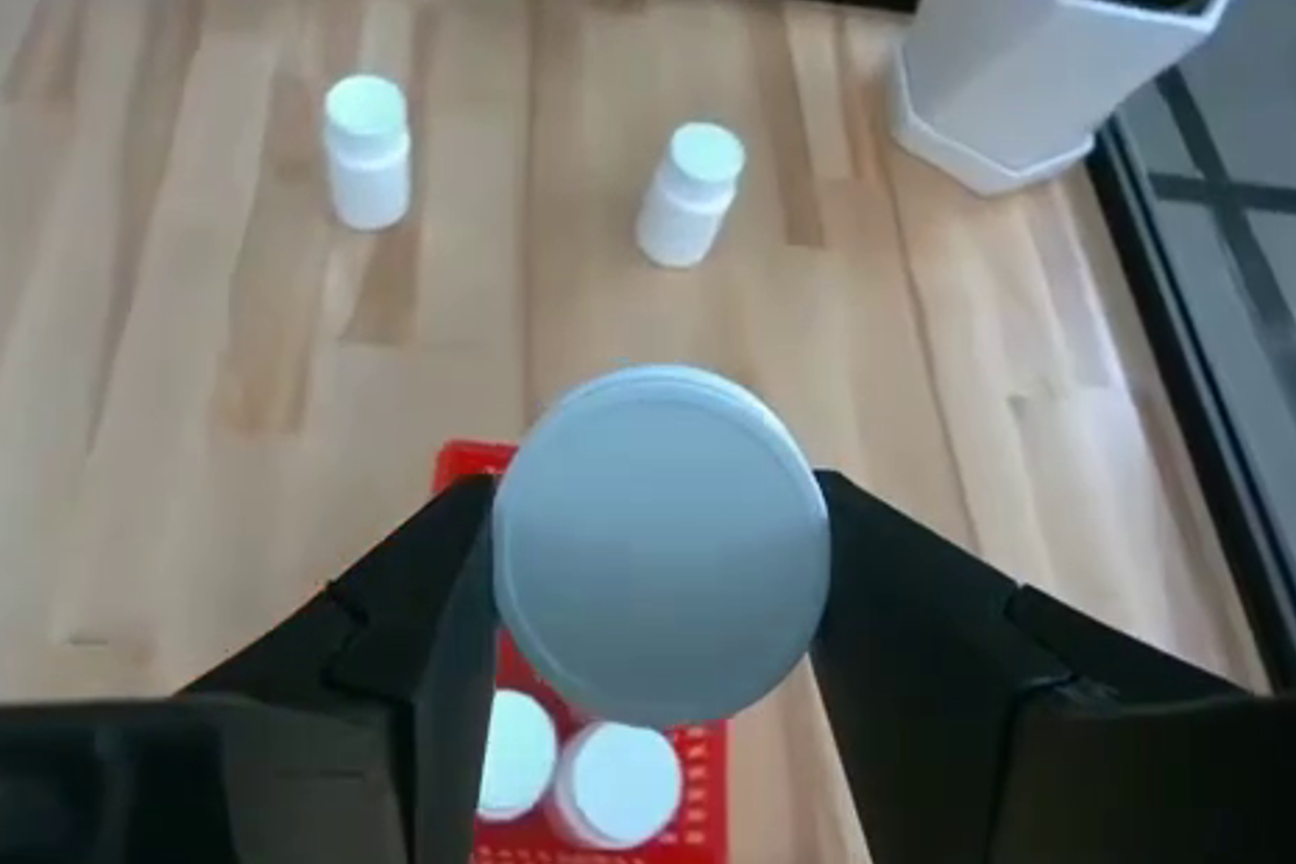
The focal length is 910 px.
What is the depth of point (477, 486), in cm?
10.1
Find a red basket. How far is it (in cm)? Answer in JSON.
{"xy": [700, 834], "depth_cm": 31.6}
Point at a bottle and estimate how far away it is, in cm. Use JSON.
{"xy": [366, 98], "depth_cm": 41.2}
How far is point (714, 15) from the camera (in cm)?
57.3
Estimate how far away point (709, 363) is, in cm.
45.5
